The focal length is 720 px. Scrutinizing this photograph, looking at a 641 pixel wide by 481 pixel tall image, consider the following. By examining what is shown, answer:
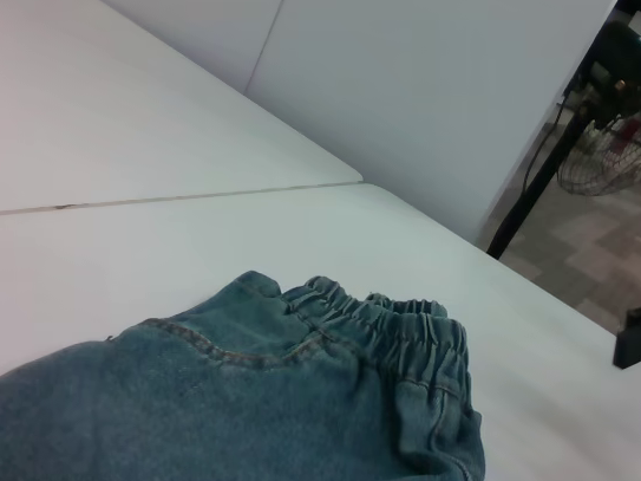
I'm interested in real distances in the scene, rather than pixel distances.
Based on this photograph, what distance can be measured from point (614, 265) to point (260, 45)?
343.8 centimetres

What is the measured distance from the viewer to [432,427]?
42.1 cm

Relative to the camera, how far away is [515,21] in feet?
2.79

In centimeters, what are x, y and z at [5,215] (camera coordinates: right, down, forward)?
(-19.9, -1.6, 46.0)

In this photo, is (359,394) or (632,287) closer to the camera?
(359,394)

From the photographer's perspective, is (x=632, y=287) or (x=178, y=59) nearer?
(x=178, y=59)

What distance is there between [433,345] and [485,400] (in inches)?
3.45

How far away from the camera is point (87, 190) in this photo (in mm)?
539

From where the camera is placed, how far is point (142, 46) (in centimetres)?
99.3

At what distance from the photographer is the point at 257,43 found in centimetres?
101.2

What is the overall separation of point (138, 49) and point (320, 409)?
707mm

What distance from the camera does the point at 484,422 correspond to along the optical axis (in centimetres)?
49.9

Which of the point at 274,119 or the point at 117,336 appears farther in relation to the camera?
the point at 274,119

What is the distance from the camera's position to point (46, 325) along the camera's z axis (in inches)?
15.11

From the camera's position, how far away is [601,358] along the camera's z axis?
713 mm

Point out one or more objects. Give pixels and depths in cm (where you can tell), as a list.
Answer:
- fan (633, 122)
- shorts (217, 418): 36.9 cm
- waist (388, 322): 49.1 cm

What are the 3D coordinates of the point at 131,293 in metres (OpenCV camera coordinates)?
(-0.116, 0.033, 0.445)

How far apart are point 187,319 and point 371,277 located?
24.1 centimetres
